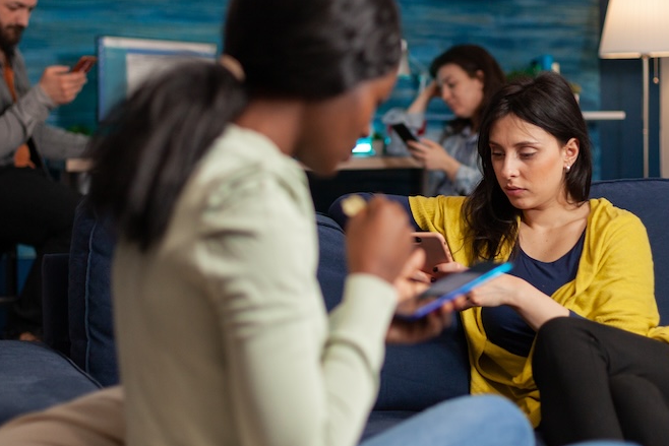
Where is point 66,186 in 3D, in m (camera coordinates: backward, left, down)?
(-3.75, 0.89, -0.12)

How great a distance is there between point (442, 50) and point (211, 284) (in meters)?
4.05

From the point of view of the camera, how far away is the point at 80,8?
4547 millimetres

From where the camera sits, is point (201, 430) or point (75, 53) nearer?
point (201, 430)

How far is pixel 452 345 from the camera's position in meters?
2.31

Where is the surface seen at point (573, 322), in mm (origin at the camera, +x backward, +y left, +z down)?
(-1987, -423, 176)

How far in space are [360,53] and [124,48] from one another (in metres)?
3.25

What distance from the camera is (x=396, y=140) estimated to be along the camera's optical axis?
4490 mm

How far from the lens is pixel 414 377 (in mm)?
2243

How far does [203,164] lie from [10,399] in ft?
2.42

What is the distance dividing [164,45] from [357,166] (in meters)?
0.87

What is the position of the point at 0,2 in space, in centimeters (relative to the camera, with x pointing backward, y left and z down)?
(-379, 113, -75)

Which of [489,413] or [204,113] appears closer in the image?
[204,113]

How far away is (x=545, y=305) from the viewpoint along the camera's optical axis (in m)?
2.10

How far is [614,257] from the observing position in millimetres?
2230

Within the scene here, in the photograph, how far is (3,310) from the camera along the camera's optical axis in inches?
183

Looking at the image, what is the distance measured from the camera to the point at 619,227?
7.49ft

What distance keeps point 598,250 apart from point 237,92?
4.34 feet

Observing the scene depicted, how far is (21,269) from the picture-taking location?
15.2 ft

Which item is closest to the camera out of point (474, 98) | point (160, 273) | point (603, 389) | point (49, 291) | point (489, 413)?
point (160, 273)

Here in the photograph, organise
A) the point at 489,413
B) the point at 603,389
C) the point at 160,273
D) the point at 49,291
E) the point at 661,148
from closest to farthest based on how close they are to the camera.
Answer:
the point at 160,273 → the point at 489,413 → the point at 603,389 → the point at 49,291 → the point at 661,148

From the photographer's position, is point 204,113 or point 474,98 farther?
point 474,98

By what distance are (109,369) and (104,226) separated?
266mm
